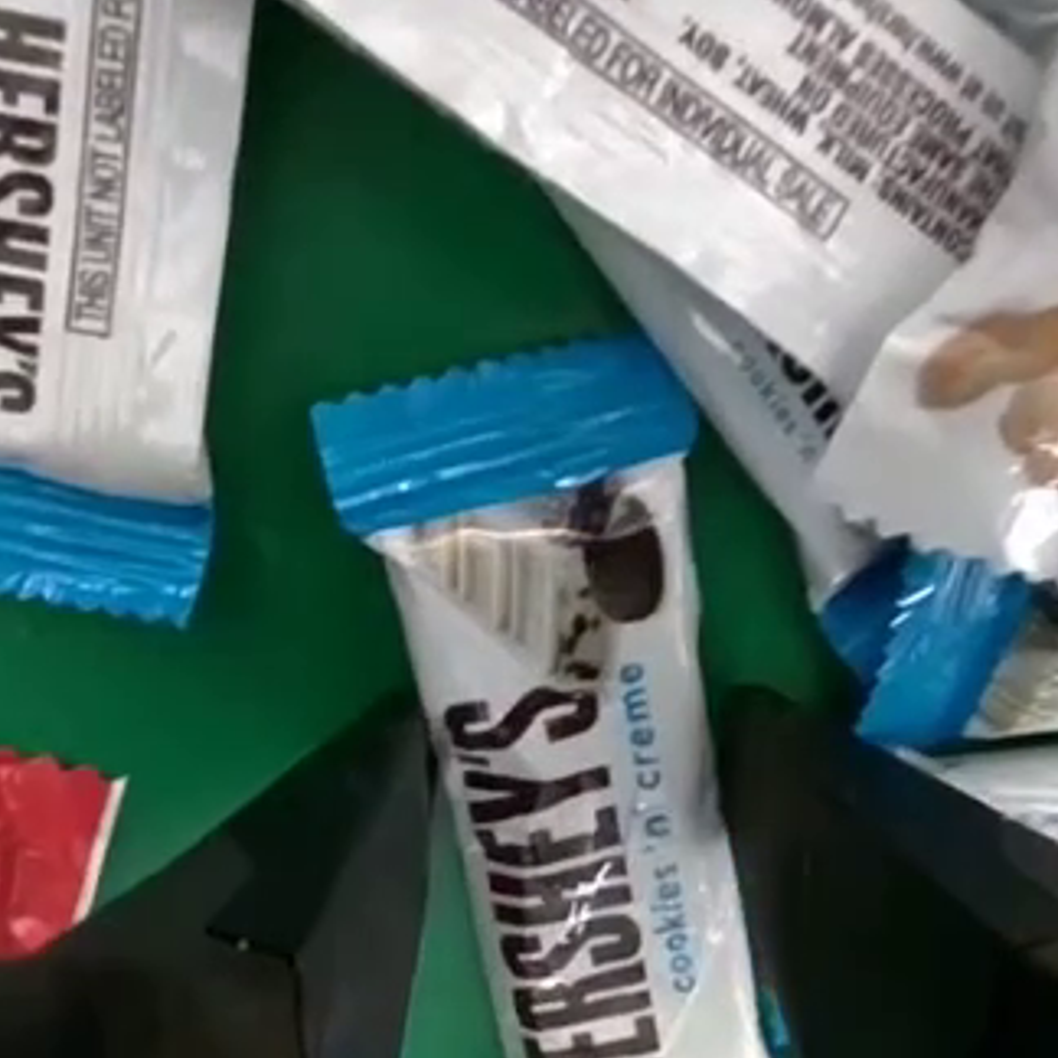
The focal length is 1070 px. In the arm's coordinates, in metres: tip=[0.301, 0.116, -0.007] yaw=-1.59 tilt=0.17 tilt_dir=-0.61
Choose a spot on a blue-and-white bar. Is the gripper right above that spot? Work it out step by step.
Blue-and-white bar: at (563, 804)
Where the gripper would land: (561, 755)
Error right in the picture: about -0.001 m
Error up in the picture: about -0.001 m
Picture right, in the arm's axes = (cos(yaw), sin(yaw)) = (cos(-1.59), sin(-1.59)) = (-0.019, -1.000)
Picture up, in the arm's axes = (-sin(yaw), cos(yaw)) = (1.000, -0.019)
Move = error right * picture right + error up * picture up = -0.001 * (-0.019, -1.000) + (-0.001) * (1.000, -0.019) = (-0.001, 0.001) m
Target = tip + move = (0.301, 0.116) + (-0.001, 0.001) = (0.300, 0.117) m
Length of the move = sqrt((-0.001)^2 + 0.001^2) = 0.001 m
Lined up (within 0.02 m)? 0.001 < 0.02, so yes
